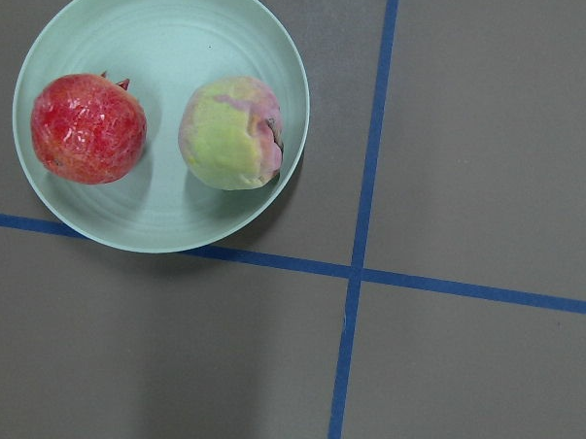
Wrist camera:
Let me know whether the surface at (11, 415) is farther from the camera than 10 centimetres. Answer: yes
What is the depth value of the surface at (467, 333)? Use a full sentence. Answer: Relative to the camera, the surface at (467, 333) sits at a depth of 35.7 centimetres.
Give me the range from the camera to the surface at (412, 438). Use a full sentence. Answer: In this image, the depth of the surface at (412, 438) is roughly 34.7 centimetres.
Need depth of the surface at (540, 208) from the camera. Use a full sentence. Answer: Looking through the camera, the surface at (540, 208) is about 37.0 centimetres away.
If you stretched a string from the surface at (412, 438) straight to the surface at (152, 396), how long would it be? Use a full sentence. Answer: distance from the surface at (412, 438) to the surface at (152, 396) is roughly 20.5 centimetres
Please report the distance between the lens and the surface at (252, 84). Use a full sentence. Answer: The depth of the surface at (252, 84) is 31.3 centimetres.
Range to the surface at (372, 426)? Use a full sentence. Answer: The surface at (372, 426) appears at a camera distance of 34.8 centimetres.
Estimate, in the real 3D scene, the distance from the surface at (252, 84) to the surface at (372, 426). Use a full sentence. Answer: Going straight from the surface at (252, 84) to the surface at (372, 426) covers 27.3 centimetres.
